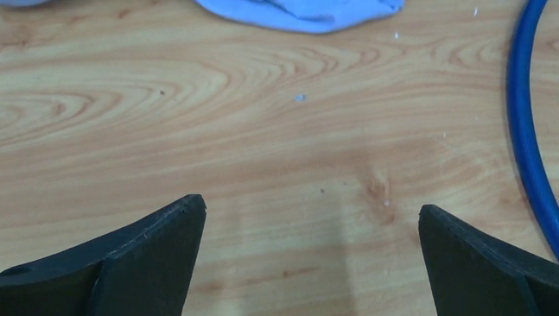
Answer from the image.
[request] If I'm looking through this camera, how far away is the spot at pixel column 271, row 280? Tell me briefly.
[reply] Close to 7.9in.
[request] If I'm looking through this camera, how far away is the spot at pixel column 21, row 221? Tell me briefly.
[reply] Close to 8.5in.
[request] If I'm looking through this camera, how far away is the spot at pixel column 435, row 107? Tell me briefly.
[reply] Close to 9.1in.
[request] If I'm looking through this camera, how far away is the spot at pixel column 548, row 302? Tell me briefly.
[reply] Close to 2.5in.
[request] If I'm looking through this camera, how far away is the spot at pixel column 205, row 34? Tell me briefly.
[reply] Close to 10.1in.
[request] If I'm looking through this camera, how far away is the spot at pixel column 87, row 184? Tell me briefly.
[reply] Close to 8.8in.
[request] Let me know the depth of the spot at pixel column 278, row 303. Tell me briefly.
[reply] Looks like 7.7in.
